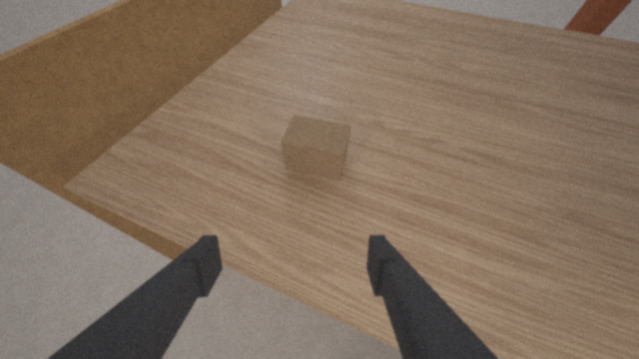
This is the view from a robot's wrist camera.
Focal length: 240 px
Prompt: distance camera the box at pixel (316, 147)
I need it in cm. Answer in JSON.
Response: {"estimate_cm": 36.5}

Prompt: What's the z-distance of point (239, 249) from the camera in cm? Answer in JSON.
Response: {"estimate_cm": 34.7}

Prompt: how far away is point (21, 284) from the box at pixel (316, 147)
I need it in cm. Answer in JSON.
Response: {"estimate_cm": 154.8}

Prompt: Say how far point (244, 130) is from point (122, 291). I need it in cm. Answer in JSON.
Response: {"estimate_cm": 106.5}

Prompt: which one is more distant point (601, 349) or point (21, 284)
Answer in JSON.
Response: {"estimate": "point (21, 284)"}

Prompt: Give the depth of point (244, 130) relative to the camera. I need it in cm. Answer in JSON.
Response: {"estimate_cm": 48.4}

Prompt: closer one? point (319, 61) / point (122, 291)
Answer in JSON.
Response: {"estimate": "point (319, 61)"}

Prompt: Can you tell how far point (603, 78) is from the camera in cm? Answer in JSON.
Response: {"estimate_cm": 60.3}

